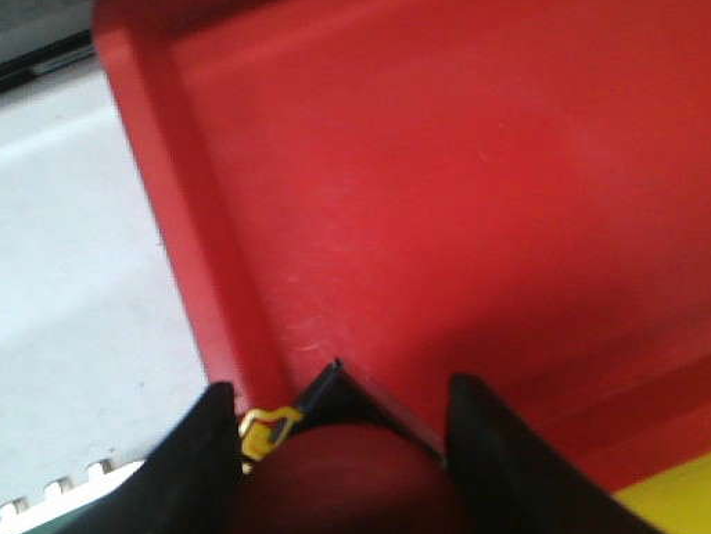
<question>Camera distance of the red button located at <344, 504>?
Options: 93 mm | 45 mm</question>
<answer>93 mm</answer>
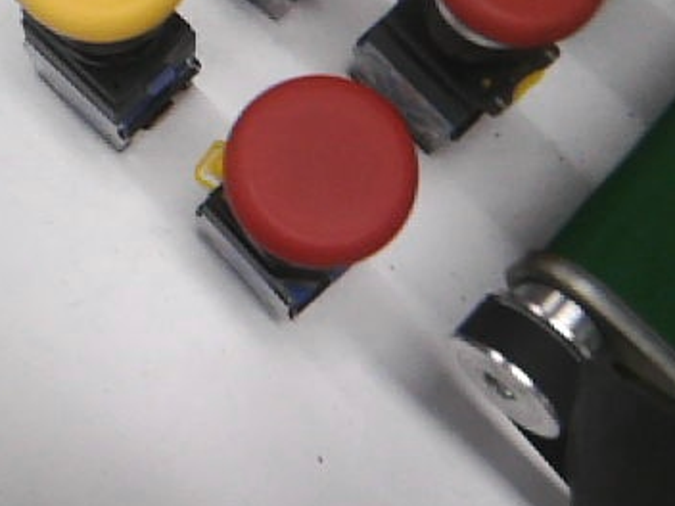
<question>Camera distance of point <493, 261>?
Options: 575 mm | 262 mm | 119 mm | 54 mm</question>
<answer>262 mm</answer>
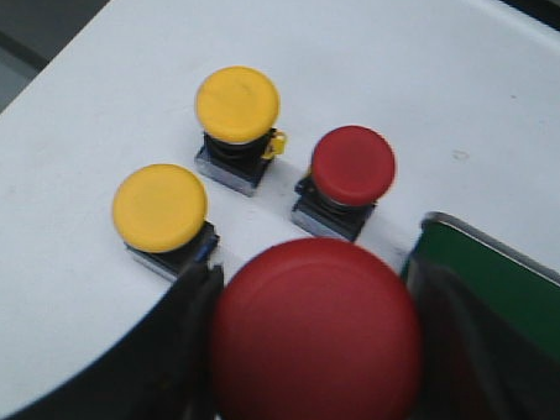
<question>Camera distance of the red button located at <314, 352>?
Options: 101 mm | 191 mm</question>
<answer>101 mm</answer>
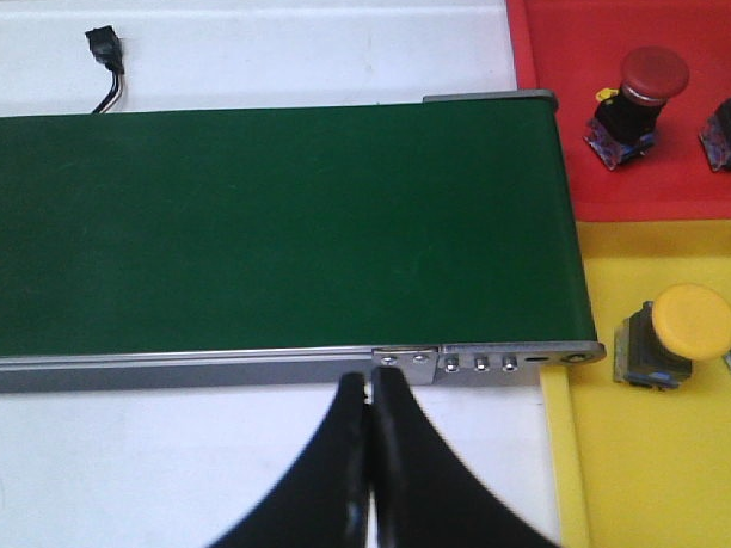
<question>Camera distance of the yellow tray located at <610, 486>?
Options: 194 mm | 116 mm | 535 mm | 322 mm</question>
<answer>322 mm</answer>
